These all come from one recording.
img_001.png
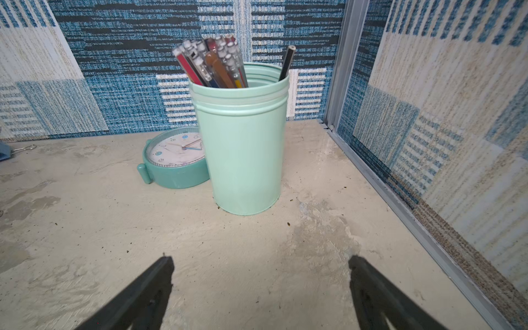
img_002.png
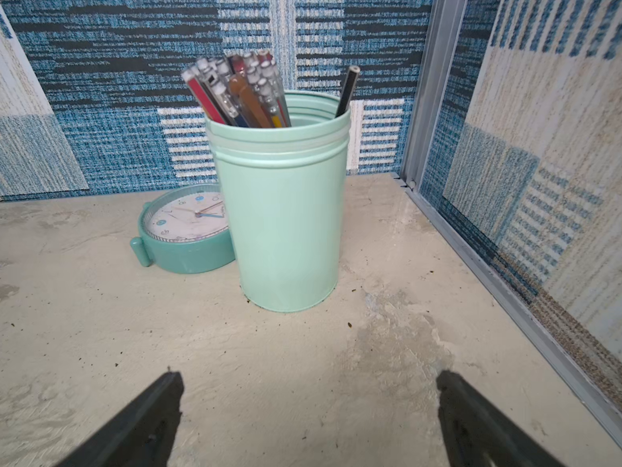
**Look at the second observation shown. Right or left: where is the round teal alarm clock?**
left

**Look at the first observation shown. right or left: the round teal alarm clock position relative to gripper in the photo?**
left

